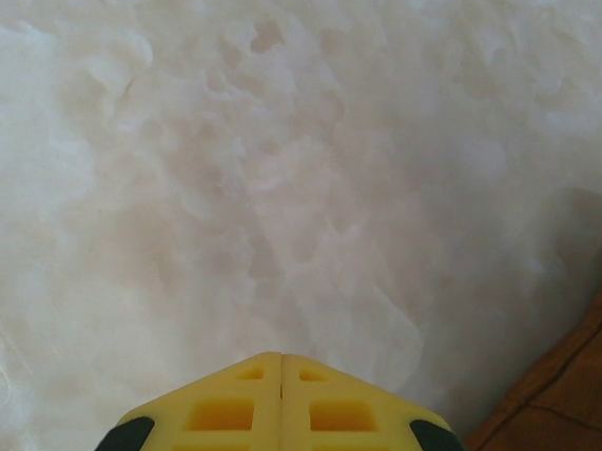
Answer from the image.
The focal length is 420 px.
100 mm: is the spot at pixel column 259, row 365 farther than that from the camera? no
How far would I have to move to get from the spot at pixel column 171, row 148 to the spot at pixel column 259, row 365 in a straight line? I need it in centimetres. They're about 8.3 cm apart.
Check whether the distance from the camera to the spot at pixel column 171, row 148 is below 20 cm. yes
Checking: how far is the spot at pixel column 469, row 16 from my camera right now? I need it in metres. Somewhere near 0.169 m.
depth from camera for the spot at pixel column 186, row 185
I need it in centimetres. 13.6 cm.
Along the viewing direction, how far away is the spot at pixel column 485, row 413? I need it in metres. About 0.149 m.
